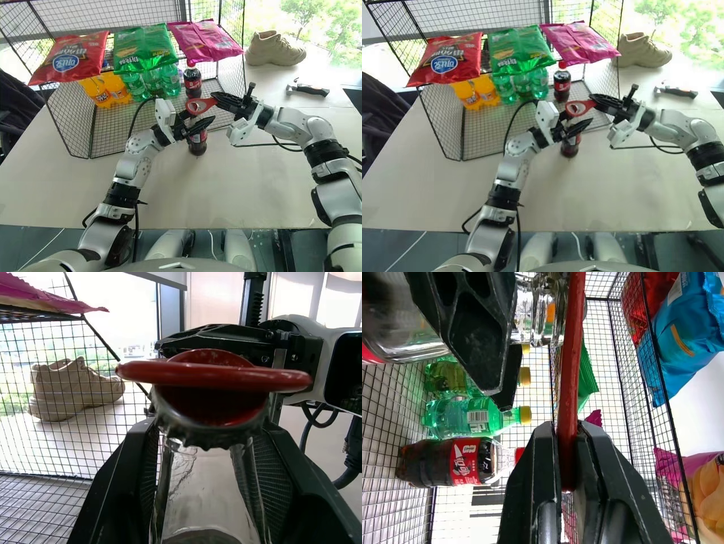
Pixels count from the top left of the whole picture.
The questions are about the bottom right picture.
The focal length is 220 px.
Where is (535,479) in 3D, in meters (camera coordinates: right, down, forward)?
(-0.001, 0.020, 0.062)

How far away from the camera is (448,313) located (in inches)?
2.43

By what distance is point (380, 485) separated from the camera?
23.2 centimetres

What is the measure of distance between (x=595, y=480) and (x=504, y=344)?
0.048 m

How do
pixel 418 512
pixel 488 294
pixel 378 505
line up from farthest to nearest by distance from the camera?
pixel 418 512, pixel 378 505, pixel 488 294

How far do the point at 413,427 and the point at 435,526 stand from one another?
0.172 meters

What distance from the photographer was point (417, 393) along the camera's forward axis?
30.7cm

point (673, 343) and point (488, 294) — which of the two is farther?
point (673, 343)

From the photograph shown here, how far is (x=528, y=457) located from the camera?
0.231ft

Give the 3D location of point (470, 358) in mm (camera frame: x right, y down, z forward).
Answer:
(-21, -15, 68)

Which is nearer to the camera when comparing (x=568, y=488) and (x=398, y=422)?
(x=568, y=488)

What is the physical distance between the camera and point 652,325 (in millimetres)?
405

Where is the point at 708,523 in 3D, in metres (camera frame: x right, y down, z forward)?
(0.213, 0.147, 0.280)

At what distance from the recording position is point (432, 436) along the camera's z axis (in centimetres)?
32.7

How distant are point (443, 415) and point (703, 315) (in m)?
0.383

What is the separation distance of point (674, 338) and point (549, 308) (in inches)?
12.96

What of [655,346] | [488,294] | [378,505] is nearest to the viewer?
[488,294]

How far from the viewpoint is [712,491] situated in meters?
0.285

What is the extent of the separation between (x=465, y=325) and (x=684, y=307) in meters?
0.370

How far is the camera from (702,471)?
0.305 metres

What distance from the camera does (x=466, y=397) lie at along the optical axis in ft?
1.089

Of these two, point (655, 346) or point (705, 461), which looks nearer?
point (705, 461)

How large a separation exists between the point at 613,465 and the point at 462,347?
0.057m
